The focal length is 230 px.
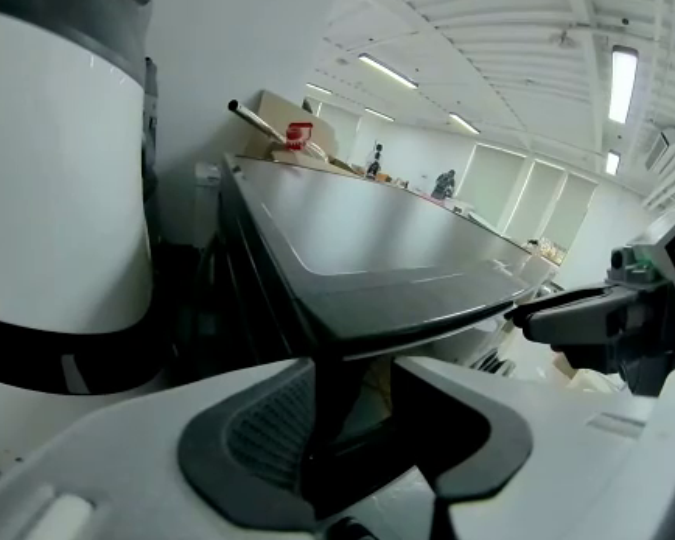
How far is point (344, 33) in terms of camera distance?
8.153 feet

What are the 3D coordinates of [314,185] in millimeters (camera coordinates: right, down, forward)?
(-40, -146, 391)

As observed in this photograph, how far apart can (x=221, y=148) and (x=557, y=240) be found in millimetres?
6651

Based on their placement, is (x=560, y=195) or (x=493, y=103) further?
(x=560, y=195)

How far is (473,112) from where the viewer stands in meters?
3.913

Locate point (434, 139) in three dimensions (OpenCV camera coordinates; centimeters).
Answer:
(256.1, -343.4, 531.8)

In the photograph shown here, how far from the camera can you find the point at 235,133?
120.8cm

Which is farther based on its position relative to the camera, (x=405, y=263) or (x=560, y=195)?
(x=560, y=195)

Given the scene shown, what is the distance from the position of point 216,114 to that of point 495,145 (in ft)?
21.439

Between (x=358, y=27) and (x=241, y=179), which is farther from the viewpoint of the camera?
(x=358, y=27)

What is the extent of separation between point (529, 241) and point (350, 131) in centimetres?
537.2

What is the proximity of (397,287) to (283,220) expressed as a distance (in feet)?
0.408

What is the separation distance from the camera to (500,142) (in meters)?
4.759

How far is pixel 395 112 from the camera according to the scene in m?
5.214

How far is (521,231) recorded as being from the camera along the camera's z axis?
498.4 cm

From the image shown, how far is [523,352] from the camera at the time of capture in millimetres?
2024

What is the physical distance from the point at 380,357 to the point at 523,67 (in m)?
3.649

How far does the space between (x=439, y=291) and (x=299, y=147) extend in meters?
0.831

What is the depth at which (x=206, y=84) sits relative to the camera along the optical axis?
37.39 inches

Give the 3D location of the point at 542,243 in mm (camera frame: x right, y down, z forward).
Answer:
(5013, -538, 4579)

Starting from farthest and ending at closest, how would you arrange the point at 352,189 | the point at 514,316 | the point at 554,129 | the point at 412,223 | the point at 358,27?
the point at 554,129 → the point at 358,27 → the point at 352,189 → the point at 412,223 → the point at 514,316

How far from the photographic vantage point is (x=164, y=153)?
1.045m

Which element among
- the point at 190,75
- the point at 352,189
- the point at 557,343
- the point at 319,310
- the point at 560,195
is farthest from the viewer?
the point at 560,195
